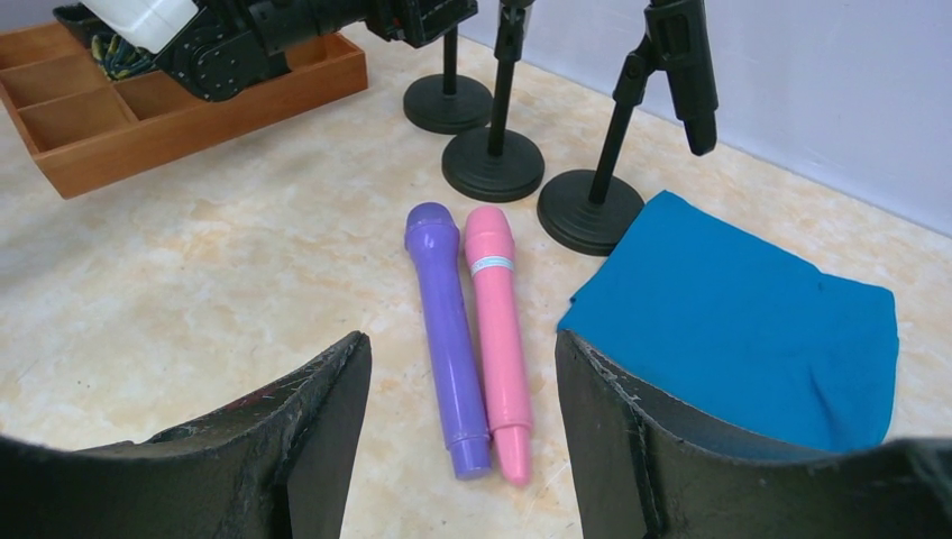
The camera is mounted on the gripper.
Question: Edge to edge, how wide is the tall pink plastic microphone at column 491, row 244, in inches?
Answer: I'd say 1.2 in.

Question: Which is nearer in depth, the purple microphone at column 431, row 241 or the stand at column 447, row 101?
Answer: The purple microphone, by the look of it.

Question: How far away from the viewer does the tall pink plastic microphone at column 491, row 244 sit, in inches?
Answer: The tall pink plastic microphone at column 491, row 244 sits about 16.2 in away.

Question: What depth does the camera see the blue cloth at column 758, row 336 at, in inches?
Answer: 15.8 in from the camera.

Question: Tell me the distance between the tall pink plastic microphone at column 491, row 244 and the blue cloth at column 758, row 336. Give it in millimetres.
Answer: Estimated: 236 mm.

